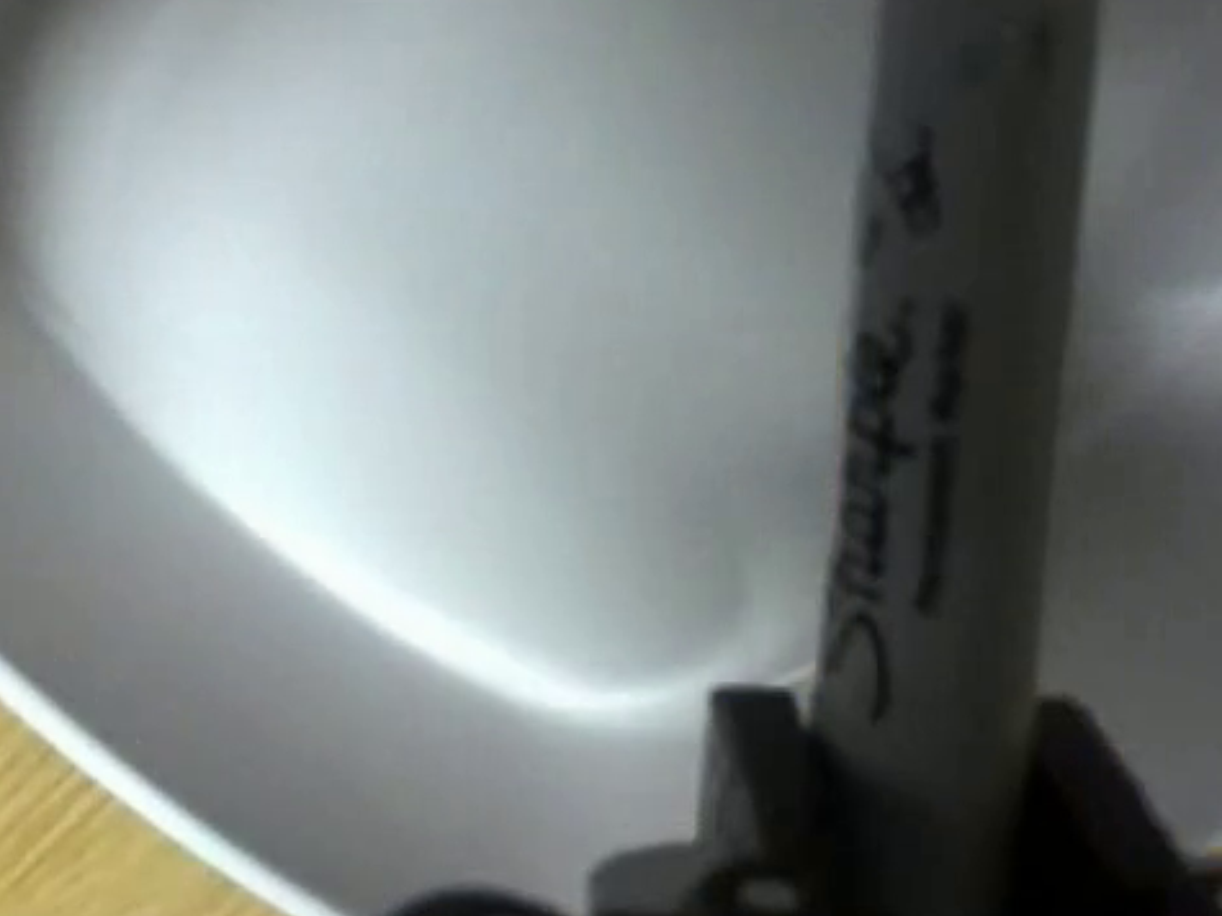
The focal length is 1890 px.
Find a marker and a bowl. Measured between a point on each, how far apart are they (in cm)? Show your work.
Marker: pixel (971, 384), depth: about 14.2 cm
Bowl: pixel (405, 227), depth: about 24.5 cm
Gap in the image plane: about 6.0 cm
Depth gap = 24.5 - 14.2 = 10.3 cm
Total distance = sqrt(gap in the image plane^2 + depth gap^2) = sqrt(6.0^2 + 10.3^2) = 11.9 cm
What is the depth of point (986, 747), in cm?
14.7
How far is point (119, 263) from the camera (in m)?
0.242
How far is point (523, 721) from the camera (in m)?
0.279
